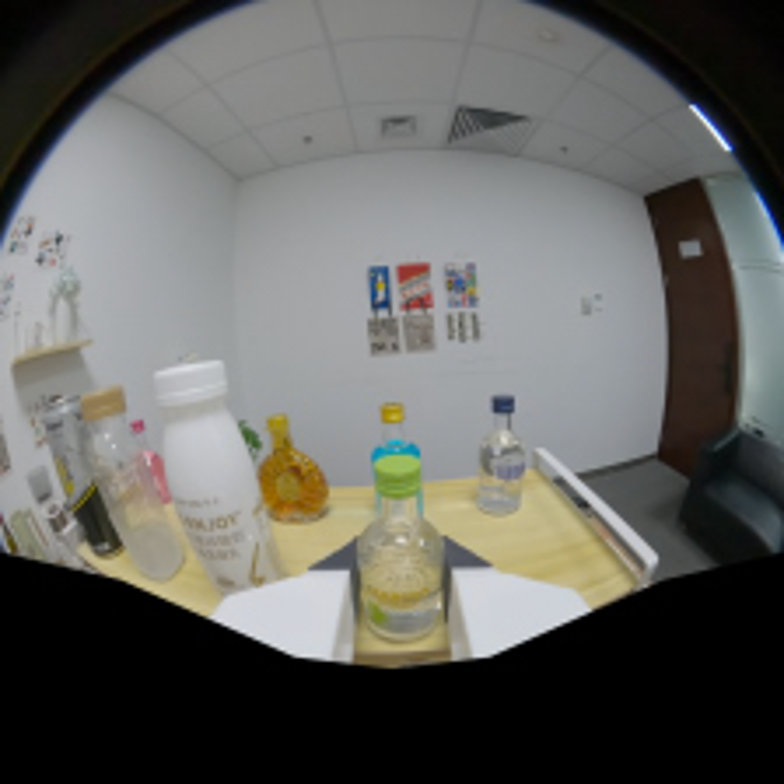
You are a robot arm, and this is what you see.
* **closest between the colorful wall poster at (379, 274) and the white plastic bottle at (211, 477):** the white plastic bottle
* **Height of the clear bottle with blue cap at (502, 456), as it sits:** 3.7 inches
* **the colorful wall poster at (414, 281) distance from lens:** 72.4 inches
